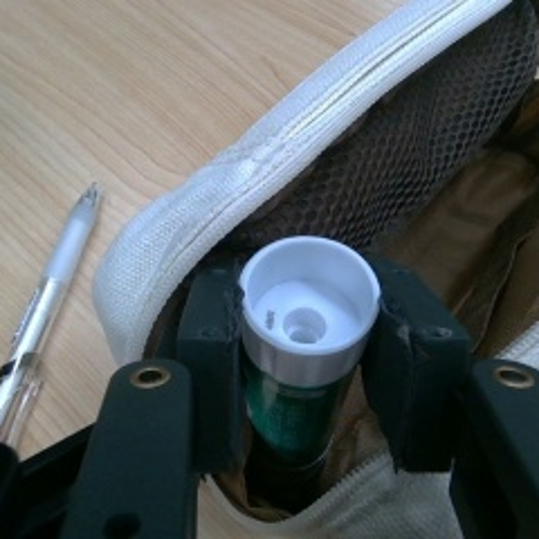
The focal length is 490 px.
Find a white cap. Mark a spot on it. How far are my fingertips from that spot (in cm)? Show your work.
Where the fingertips would meet: at (300, 297), depth ~ 11.2 cm
White cap: at (306, 277), depth ~ 9.8 cm
Forward = object depth - fingertip depth = 9.8 - 11.2 = -1.4 cm
Right of the fingertips ~ 0.0 cm
Down from the fingertips ~ -0.5 cm
Total distance = sqrt(forward**2 + right**2 + down**2) = sqrt((-1.4)**2 + 0.0**2 + (-0.5)**2) = 1.5 cm
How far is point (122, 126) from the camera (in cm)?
25.2
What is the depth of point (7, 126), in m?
0.25
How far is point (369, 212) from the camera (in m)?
0.15
